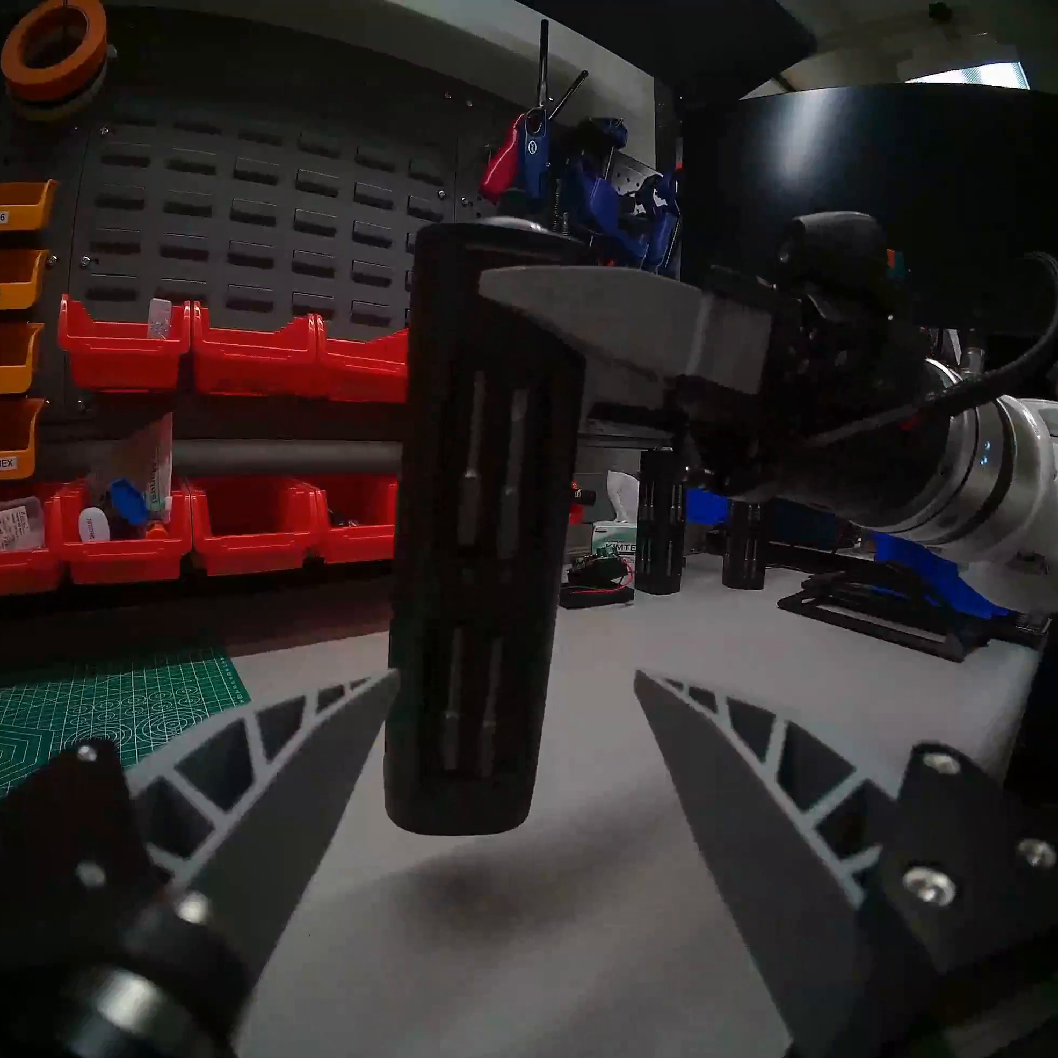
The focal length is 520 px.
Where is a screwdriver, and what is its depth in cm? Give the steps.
Pixel: (471, 558)
Edge pixels: (397, 526), (566, 536)
Apparent size = sqrt((566 - 397)^2 + (536 - 526)^2) = 169 px
True size ≈ 5.4 cm
Depth = focal length * true size / apparent size = 520 * 5.4 / 169 = 16.6 cm
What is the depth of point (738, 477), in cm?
18.8
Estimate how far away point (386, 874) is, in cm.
22.8
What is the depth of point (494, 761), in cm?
17.9
